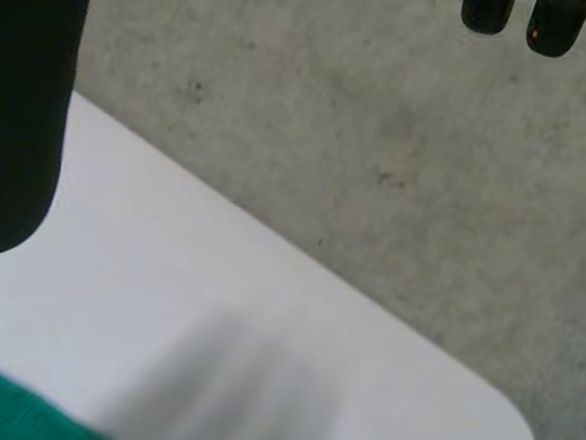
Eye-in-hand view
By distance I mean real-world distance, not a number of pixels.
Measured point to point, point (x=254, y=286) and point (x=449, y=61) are 26 cm apart.
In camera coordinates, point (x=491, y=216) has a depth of 51 cm.
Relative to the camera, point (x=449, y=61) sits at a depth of 49 cm.
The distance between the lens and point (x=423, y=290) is 54 cm.
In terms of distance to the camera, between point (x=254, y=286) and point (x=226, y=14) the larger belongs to point (x=226, y=14).
